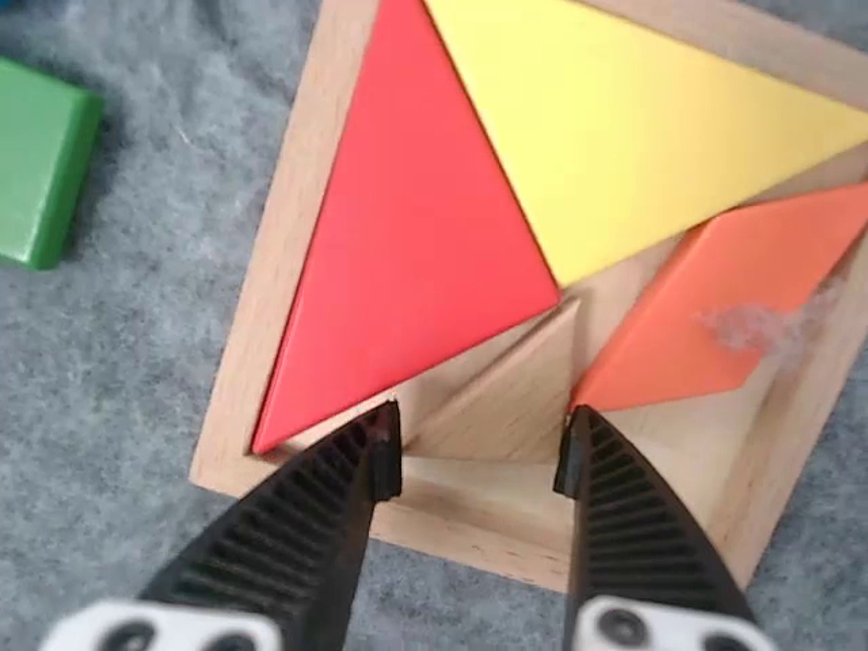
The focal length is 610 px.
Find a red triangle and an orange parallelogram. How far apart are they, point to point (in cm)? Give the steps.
Red triangle: at (407, 259), depth ≈ 11.9 cm
Orange parallelogram: at (719, 292), depth ≈ 12.4 cm
Offset across the image ≈ 6.3 cm
Depth offset = 12.4 - 11.9 = 0.5 cm
Straight-line distance = √(offset across the image² + depth offset²) = √(6.3² + 0.5²) = 6.3 cm
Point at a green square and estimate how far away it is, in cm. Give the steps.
Position in the image: (42, 176)
Edge pixels: (52, 76), (52, 266)
Span in the image = 266 - 76 = 190 px
Actual span ≈ 3.6 cm
Distance from the camera = focal length · actual span / span in the image = 610 · 3.6 / 190 = 11.6 cm
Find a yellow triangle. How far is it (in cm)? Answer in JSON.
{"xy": [624, 122], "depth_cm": 11.5}
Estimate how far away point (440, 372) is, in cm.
13.2
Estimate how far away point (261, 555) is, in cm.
8.6
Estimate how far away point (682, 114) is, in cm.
11.5
